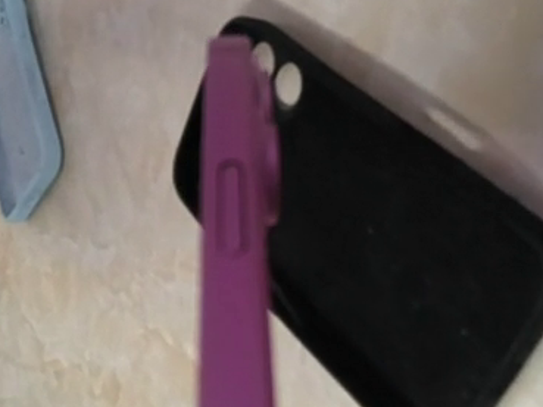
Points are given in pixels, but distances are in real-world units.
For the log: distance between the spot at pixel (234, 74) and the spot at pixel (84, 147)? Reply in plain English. The spot at pixel (234, 74) and the spot at pixel (84, 147) are 26.6 centimetres apart.
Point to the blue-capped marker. I can't see the blue-capped marker here.
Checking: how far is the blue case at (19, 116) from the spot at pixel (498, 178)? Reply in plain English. The blue case at (19, 116) and the spot at pixel (498, 178) sit about 31.4 centimetres from each other.
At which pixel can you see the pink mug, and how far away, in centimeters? I can't see the pink mug here.
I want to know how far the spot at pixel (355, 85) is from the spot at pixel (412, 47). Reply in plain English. The distance of the spot at pixel (355, 85) from the spot at pixel (412, 47) is about 2.1 centimetres.
